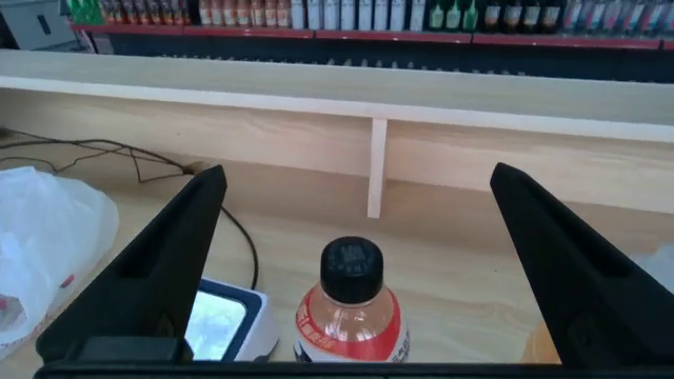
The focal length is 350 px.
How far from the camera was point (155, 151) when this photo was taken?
2.083ft

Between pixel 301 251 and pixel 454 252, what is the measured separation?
0.593 ft

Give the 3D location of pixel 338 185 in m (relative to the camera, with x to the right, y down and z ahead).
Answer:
(0.005, -0.004, 0.516)

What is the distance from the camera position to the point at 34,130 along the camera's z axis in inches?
27.43

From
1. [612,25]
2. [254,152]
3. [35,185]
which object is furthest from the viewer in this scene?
[612,25]

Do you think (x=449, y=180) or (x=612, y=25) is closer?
(x=449, y=180)

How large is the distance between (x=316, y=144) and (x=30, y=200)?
13.93 inches

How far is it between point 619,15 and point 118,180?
1.927m

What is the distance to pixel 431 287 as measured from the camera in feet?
1.194

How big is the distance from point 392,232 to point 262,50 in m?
1.799

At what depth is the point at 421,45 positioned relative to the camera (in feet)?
5.777

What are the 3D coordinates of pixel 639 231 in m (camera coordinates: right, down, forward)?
(0.375, 0.052, 0.418)

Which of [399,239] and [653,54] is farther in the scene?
[653,54]

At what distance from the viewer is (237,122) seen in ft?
1.813

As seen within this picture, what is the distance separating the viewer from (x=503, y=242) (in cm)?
41.0

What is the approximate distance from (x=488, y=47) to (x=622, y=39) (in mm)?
530

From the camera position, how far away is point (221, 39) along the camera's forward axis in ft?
6.391

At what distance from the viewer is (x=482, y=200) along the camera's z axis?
18.56 inches

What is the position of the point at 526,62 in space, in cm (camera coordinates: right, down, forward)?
(94.4, -62.4, 168.5)

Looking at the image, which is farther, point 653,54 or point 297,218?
point 653,54

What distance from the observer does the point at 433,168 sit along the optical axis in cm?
49.3

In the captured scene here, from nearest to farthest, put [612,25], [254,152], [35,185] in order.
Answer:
1. [35,185]
2. [254,152]
3. [612,25]

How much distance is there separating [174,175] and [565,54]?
5.983 ft
